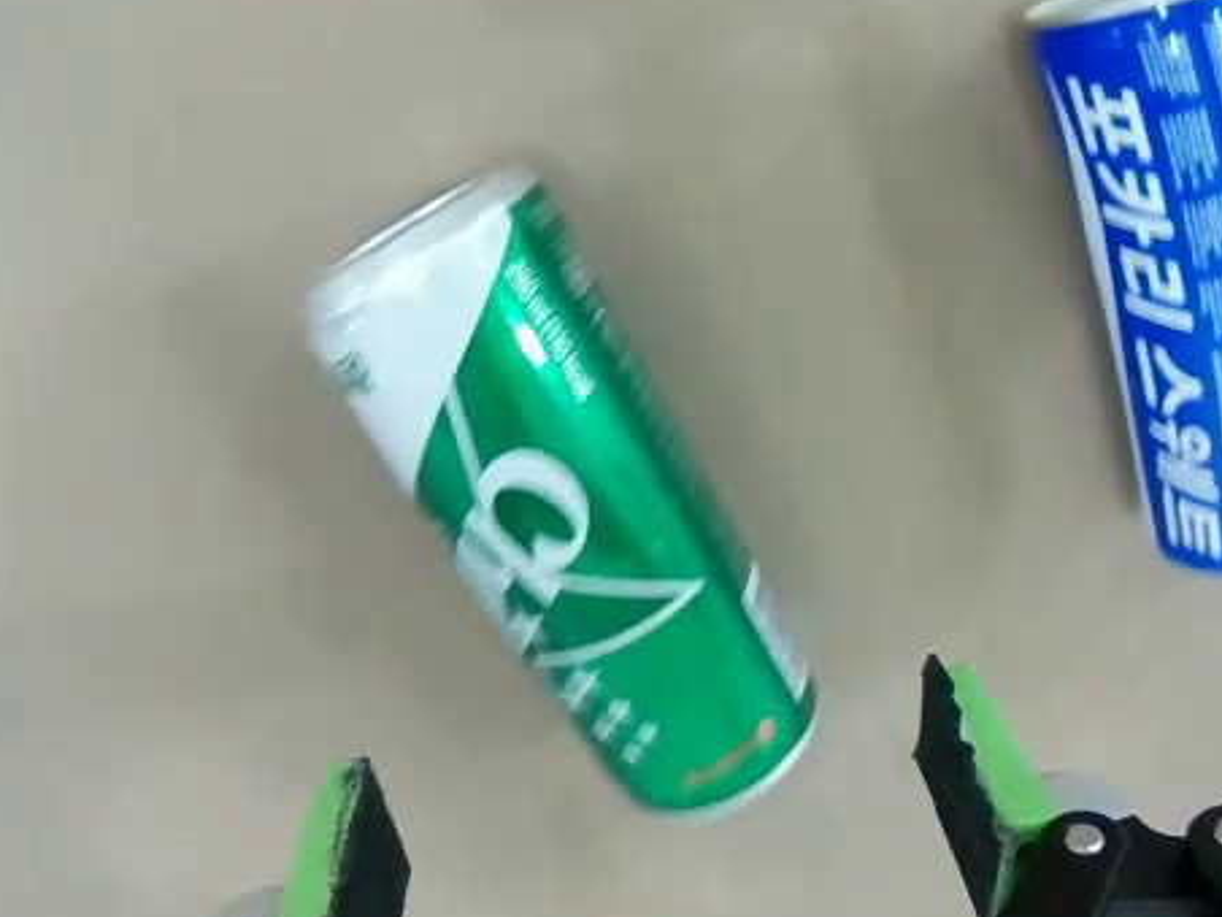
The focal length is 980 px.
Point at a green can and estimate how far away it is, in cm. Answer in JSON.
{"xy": [558, 493], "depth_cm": 17.3}
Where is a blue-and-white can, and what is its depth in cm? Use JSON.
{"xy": [1188, 263], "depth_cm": 17.0}
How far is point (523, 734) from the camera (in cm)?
25.2
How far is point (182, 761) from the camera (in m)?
0.25
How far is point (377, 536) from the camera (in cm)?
23.1
